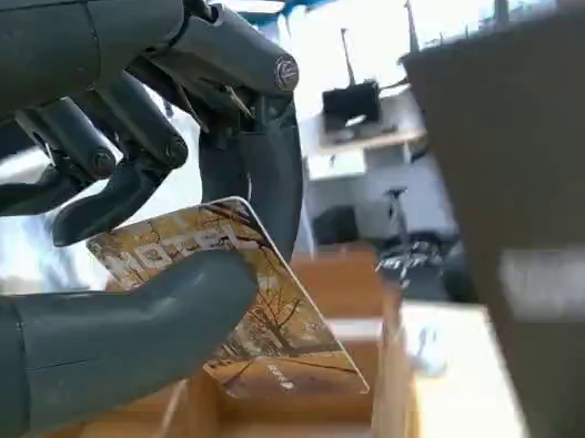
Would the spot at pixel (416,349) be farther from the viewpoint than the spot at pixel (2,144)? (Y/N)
N.
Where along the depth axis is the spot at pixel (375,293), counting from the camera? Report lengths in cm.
It's about 24.6 cm away.
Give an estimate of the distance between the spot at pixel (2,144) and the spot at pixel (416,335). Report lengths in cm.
Roughly 53.0 cm.
